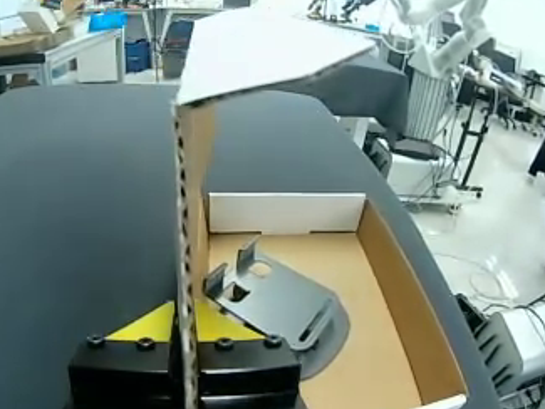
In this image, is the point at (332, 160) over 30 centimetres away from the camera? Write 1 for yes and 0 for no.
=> 1
